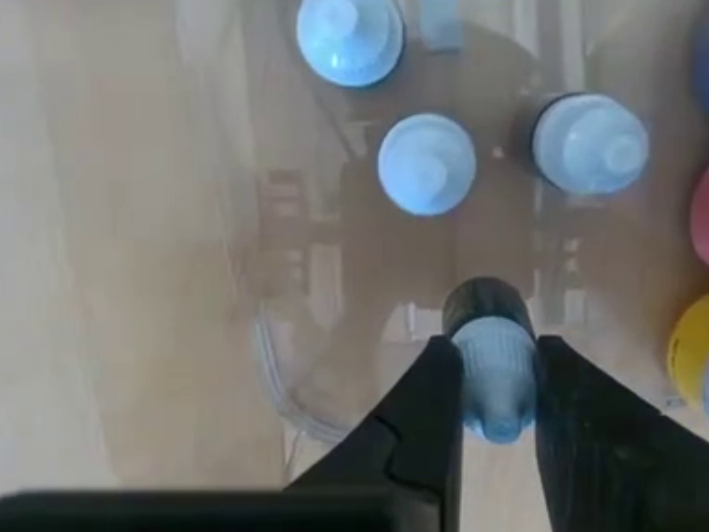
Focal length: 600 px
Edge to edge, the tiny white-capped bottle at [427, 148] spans 0.7 inches.
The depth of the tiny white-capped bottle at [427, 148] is 3.9 inches.
